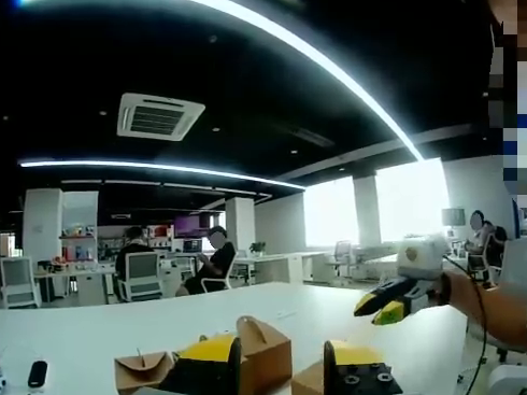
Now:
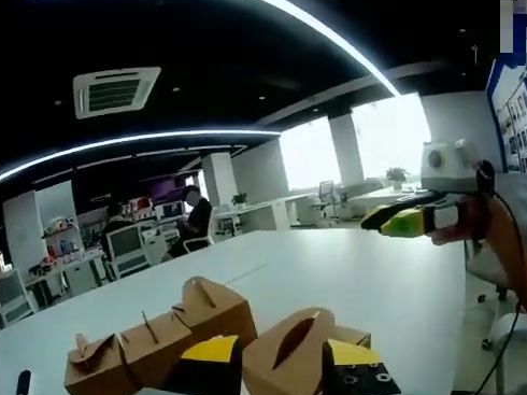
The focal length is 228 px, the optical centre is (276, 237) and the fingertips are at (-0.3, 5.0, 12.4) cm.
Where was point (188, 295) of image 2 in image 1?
[243, 329]
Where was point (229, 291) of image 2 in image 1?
[276, 331]
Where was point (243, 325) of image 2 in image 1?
[285, 360]
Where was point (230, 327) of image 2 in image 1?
[275, 361]
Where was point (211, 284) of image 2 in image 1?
[261, 324]
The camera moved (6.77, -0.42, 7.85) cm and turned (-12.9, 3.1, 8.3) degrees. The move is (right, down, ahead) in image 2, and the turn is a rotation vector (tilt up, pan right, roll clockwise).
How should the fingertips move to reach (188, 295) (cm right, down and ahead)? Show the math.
Match in image 1: (243, 329)
Lens distortion: too large to triangulate
Depth ≈ 31.4 cm
Right of the camera ≈ -13.0 cm
Down from the camera ≈ 8.7 cm
From the fingertips = (right, down, depth) - fingertips = (-13.0, 8.7, 31.4) - (-0.3, 5.0, 12.4) = (-12.7, 3.7, 19.0) cm
Would the fingertips close on that exact spot? no
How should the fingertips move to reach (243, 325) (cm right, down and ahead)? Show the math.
Match in image 1: (285, 360)
Lens distortion: too large to triangulate
Depth ≈ 31.9 cm
Right of the camera ≈ -4.9 cm
Down from the camera ≈ 13.2 cm
From the fingertips = (right, down, depth) - fingertips = (-4.9, 13.2, 31.9) - (-0.3, 5.0, 12.4) = (-4.6, 8.2, 19.5) cm
Would the fingertips close on that exact spot? no
